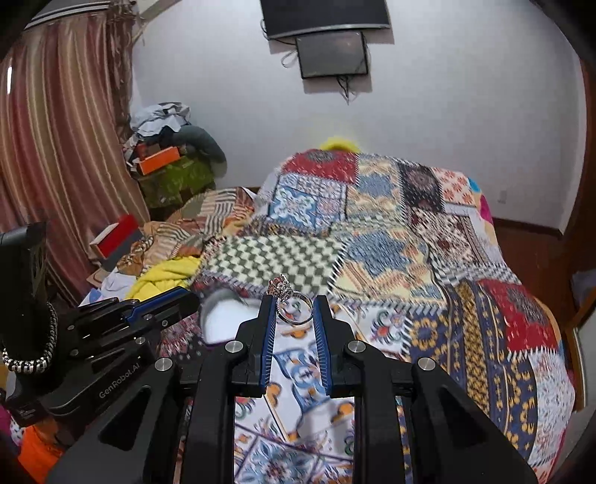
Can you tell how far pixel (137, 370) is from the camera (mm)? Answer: about 90 mm
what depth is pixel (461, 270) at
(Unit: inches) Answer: about 15.6 in
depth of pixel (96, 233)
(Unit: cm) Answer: about 127.2 cm
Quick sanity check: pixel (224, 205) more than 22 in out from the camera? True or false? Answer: true
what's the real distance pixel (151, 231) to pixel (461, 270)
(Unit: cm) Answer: about 113.1 cm
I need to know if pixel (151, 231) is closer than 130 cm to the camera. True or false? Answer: true
